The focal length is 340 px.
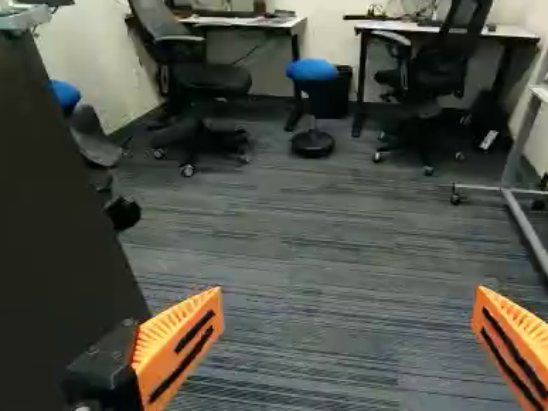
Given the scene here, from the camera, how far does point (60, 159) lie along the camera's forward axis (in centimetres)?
80.0

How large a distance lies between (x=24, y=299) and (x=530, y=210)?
2136 mm

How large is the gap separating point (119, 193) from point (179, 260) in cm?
75.9

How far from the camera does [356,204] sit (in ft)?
6.20

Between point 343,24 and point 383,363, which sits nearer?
point 383,363

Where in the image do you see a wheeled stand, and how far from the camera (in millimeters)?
[531, 235], 1376 millimeters

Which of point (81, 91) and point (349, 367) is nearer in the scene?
point (349, 367)

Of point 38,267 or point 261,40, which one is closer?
point 38,267

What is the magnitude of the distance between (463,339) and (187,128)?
8.125ft

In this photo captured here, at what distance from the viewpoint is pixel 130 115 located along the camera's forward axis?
2920 mm

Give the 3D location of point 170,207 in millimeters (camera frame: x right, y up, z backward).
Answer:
(-549, -14, -1989)

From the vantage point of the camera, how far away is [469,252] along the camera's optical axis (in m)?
1.48

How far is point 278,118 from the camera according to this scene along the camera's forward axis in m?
3.09

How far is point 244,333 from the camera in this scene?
1.26 metres

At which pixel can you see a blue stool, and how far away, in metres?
[312,72], 2.093 metres

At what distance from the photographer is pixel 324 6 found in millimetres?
2766

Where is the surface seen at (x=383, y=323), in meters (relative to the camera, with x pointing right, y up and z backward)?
(0.411, -0.449, -1.220)

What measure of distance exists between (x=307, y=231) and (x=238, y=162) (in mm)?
897

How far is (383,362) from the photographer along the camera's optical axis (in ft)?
3.60
